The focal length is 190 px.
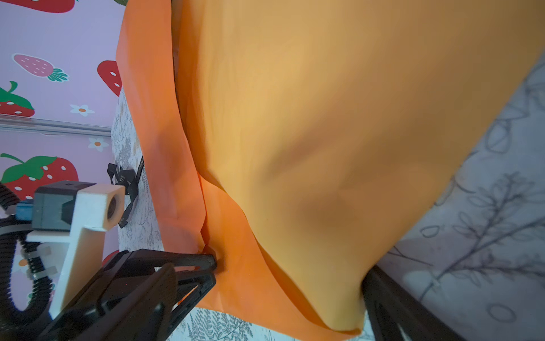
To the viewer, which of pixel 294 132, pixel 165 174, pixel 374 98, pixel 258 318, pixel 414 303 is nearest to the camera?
pixel 414 303

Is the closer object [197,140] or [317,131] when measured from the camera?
[317,131]

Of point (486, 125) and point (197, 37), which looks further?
point (197, 37)

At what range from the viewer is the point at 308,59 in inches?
4.34

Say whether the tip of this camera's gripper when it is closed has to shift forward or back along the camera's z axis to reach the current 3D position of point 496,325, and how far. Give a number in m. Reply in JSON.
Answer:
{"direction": "back", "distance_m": 0.025}

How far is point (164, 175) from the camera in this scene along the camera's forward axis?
0.815 feet

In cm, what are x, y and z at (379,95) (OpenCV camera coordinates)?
(5.1, -3.1, 8.9)

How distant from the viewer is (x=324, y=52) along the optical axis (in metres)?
0.103

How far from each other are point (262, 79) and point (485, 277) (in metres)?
0.144

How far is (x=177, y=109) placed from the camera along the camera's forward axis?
0.702ft

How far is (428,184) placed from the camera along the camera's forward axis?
82mm

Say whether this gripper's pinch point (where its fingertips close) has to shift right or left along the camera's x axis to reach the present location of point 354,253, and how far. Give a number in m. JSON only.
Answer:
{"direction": "right", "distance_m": 0.045}

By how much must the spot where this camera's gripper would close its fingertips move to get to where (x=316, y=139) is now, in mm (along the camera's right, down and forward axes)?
(28, -65, 16)

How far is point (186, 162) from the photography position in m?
0.213

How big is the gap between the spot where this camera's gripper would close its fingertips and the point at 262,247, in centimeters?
5.6

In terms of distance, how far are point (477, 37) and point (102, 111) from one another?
37.15 inches

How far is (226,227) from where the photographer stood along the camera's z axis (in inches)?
7.23

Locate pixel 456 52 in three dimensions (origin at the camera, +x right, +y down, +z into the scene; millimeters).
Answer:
(72, -41, 73)

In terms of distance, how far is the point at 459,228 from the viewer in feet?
0.249

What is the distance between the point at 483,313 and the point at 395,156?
6.2cm

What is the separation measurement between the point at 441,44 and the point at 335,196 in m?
0.075

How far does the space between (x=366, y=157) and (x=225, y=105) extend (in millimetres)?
128

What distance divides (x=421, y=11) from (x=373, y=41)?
0.018m

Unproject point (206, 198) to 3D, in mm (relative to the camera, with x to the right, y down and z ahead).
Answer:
(-66, 31, 200)

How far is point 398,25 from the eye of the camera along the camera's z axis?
0.272 feet

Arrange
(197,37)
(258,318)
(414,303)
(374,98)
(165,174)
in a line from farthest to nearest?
(165,174), (197,37), (258,318), (374,98), (414,303)

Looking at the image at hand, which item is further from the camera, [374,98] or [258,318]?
[258,318]
